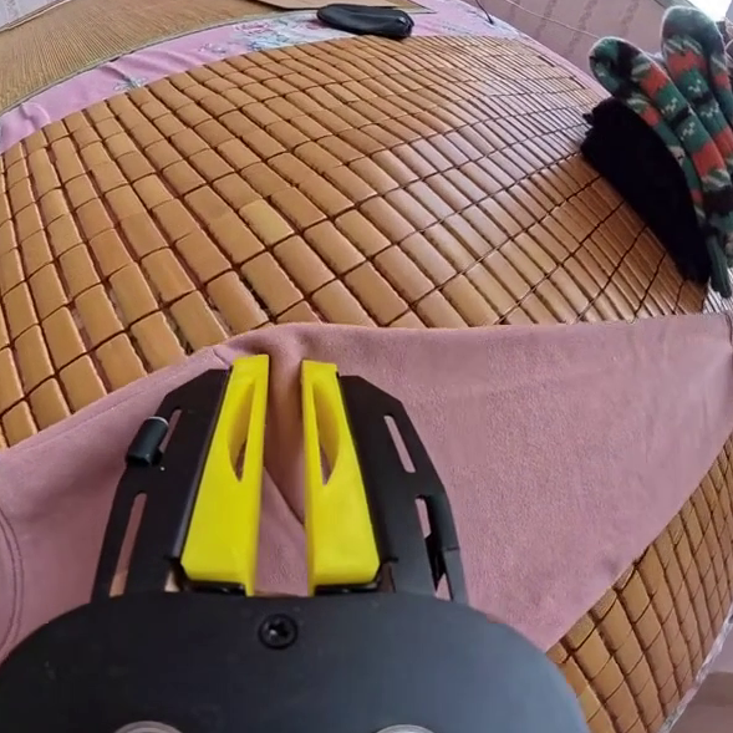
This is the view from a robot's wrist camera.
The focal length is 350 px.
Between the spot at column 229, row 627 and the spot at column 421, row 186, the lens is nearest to the spot at column 229, row 627.
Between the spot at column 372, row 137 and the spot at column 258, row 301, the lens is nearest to the spot at column 258, row 301.
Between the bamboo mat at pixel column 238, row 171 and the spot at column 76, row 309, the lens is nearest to the spot at column 76, row 309.
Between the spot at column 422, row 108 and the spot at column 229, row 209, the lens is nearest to the spot at column 229, row 209.
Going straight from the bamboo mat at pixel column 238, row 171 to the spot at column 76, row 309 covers 179 mm.
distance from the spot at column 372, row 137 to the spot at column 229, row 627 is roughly 390 mm
